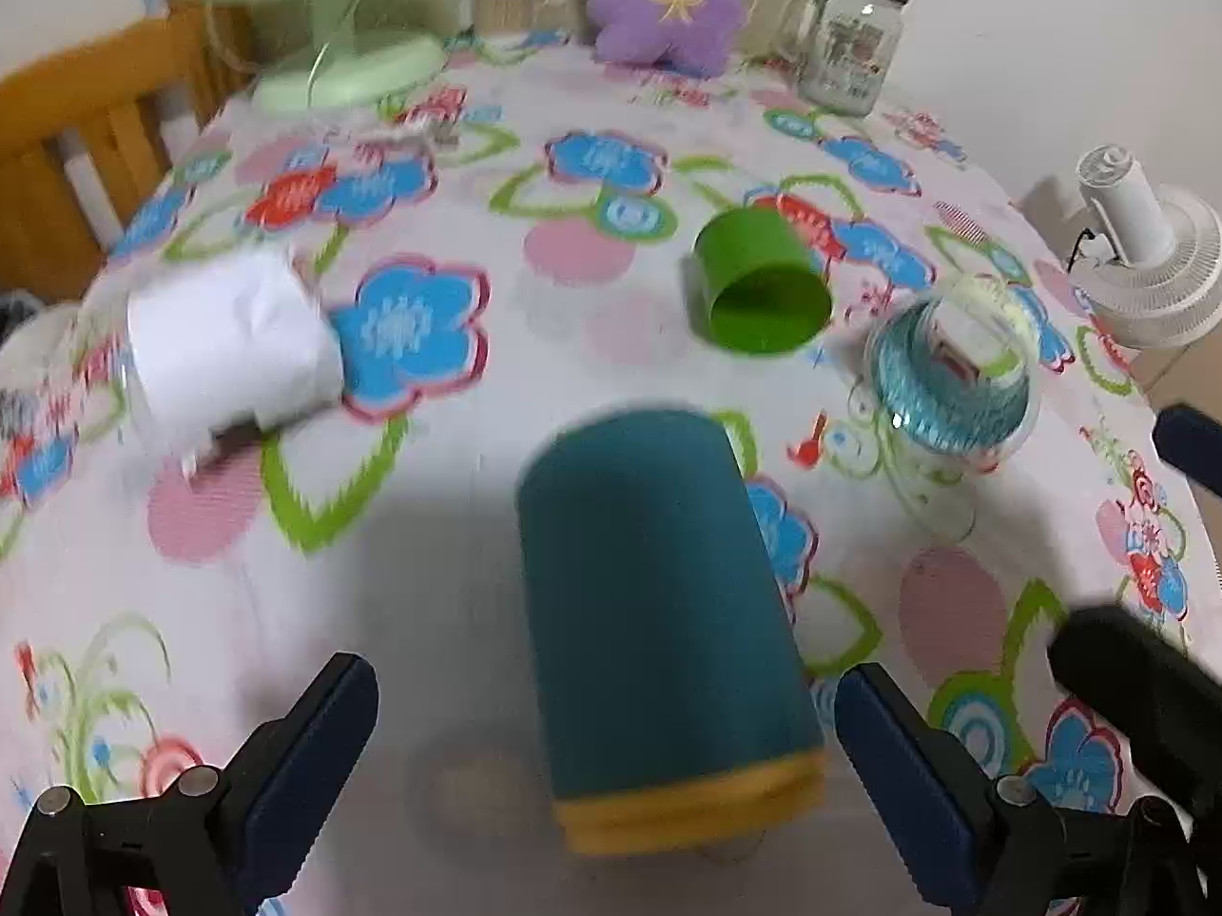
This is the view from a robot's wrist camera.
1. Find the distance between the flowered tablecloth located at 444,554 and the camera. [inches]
7.3 inches
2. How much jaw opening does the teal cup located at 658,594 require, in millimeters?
63 millimeters
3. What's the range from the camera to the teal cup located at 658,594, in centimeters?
12.7 centimeters
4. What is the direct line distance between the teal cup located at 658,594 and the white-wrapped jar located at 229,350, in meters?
0.148 meters
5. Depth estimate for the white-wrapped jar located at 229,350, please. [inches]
6.0 inches
